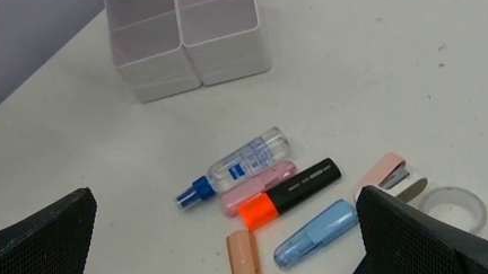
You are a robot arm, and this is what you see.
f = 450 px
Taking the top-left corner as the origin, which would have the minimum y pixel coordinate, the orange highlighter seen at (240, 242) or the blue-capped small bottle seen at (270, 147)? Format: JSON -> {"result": "the blue-capped small bottle"}
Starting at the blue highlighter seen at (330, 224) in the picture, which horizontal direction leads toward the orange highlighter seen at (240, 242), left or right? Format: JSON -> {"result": "left"}
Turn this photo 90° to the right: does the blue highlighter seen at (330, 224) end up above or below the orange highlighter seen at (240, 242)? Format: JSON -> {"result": "below"}
